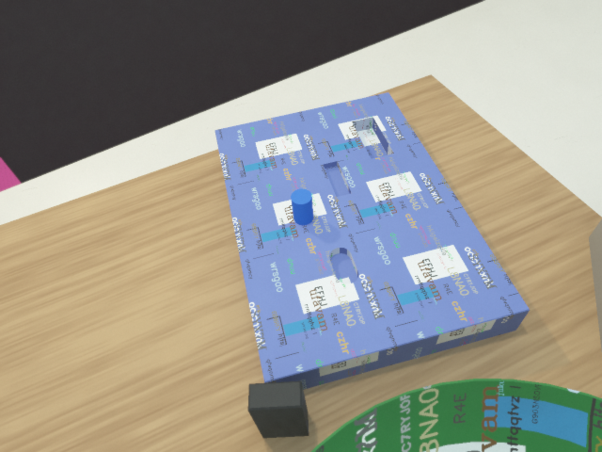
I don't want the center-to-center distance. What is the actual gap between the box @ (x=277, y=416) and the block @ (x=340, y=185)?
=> roughly 0.3 in
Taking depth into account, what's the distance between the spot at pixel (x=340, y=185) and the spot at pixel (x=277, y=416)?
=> roughly 6.6 in
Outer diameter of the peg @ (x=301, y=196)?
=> roughly 0.5 in
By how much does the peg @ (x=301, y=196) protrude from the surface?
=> roughly 0.8 in
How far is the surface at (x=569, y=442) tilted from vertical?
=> roughly 39 degrees
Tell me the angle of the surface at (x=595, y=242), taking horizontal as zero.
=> roughly 90 degrees
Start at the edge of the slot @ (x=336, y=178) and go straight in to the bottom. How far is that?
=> roughly 0.2 in
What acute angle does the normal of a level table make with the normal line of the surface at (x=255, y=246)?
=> roughly 0 degrees
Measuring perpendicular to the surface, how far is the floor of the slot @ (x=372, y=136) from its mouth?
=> roughly 0.4 in
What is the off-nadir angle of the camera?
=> roughly 39 degrees
